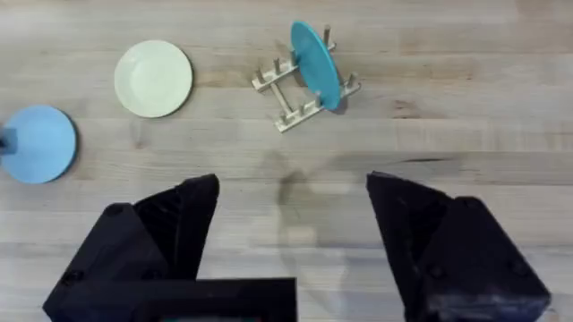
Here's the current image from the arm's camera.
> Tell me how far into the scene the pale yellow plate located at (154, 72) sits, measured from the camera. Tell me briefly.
In camera coordinates, the pale yellow plate located at (154, 72) has a depth of 477mm.
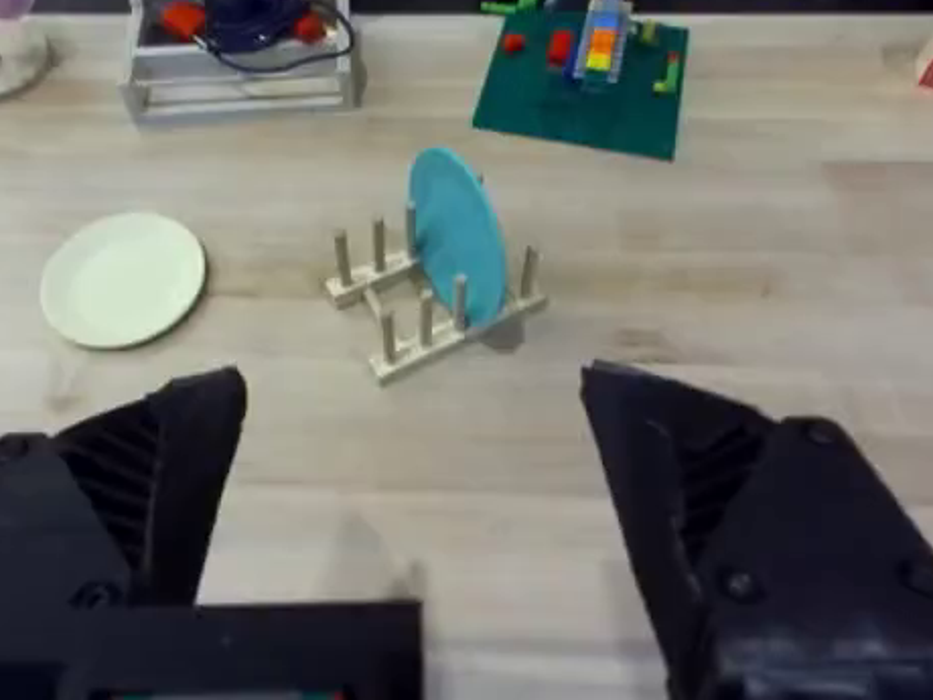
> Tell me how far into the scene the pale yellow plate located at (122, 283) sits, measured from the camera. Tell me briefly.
In camera coordinates, the pale yellow plate located at (122, 283) has a depth of 525mm.
